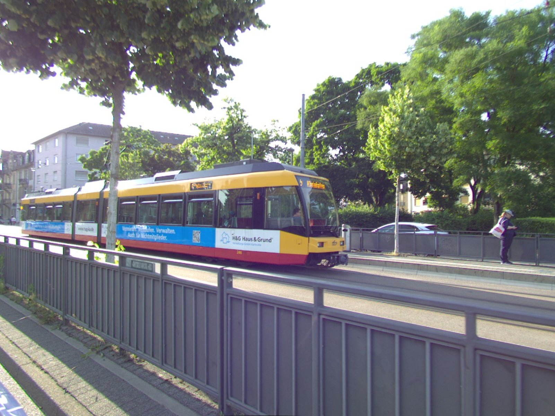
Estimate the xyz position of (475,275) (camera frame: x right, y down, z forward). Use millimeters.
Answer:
(5195, 1720, 9370)

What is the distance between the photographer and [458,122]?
16.8 metres

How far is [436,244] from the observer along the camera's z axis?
1257 centimetres

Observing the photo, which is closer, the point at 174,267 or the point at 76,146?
the point at 174,267

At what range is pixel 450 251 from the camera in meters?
12.3

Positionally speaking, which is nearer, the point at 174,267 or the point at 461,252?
the point at 461,252

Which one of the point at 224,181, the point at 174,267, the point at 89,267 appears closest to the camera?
the point at 89,267

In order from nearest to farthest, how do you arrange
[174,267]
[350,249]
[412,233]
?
[350,249] < [174,267] < [412,233]

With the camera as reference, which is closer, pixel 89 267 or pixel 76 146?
pixel 89 267

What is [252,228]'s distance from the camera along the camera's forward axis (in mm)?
10425

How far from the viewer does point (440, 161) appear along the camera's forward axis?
12022mm

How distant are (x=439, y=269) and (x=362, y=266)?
2266 millimetres

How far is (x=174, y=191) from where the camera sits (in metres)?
13.2

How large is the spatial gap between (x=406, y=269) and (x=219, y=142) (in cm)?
2341

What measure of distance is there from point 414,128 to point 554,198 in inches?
913

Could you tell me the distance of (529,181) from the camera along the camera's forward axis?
16.7 m

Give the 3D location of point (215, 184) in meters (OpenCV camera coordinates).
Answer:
(-2.15, -0.78, 11.81)

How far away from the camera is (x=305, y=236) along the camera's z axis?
9.64 m

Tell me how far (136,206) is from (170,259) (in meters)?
3.24

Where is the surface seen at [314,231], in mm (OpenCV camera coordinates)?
(988, 632, 9559)

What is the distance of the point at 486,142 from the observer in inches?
681

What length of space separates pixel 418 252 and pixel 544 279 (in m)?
4.63

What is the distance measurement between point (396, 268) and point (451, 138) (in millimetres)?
4767
